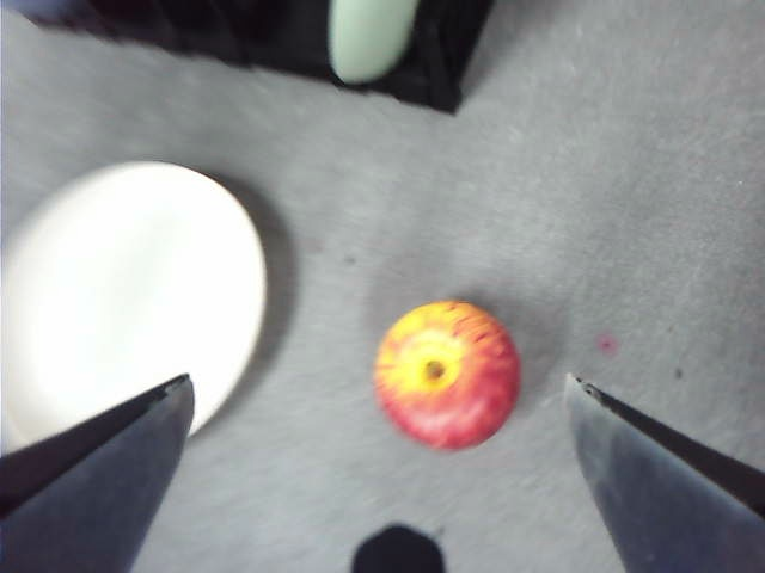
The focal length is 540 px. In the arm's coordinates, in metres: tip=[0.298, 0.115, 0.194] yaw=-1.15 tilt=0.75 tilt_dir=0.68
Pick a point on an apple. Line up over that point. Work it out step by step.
Apple: pixel (447, 373)
Going straight down, the gripper lands at: (450, 432)
Gap right in the image ≈ 0.000 m
Gap up in the image ≈ 0.026 m
Image right, in the arm's axes = (cos(yaw), sin(yaw)) = (cos(-1.15), sin(-1.15)) = (0.408, -0.913)
Image up, in the arm's axes = (-sin(yaw), cos(yaw)) = (0.913, 0.408)
Move = gap right · image right + gap up · image up = 0.000 · (0.408, -0.913) + 0.026 · (0.913, 0.408) = (0.024, 0.011) m
Target = tip + move = (0.298, 0.115) + (0.024, 0.011) = (0.322, 0.126) m
Distance to move = √(0.024² + 0.011²) = 0.026 m
Already lined up (within 0.02 m)? 0.026 ≥ 0.02, so no
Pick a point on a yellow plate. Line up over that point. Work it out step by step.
Yellow plate: pixel (126, 291)
Going straight down, the gripper lands at: (450, 432)
Gap right in the image ≈ -0.229 m
Gap up in the image ≈ 0.100 m
Image right, in the arm's axes = (cos(yaw), sin(yaw)) = (cos(-1.15), sin(-1.15)) = (0.408, -0.913)
Image up, in the arm's axes = (-sin(yaw), cos(yaw)) = (0.913, 0.408)
Move = gap right · image right + gap up · image up = -0.229 · (0.408, -0.913) + 0.100 · (0.913, 0.408) = (-0.002, 0.250) m
Target = tip + move = (0.298, 0.115) + (-0.002, 0.250) = (0.296, 0.365) m
Distance to move = √((-0.002)² + 0.250²) = 0.250 m
Already lined up (within 0.02 m)? 0.250 ≥ 0.02, so no
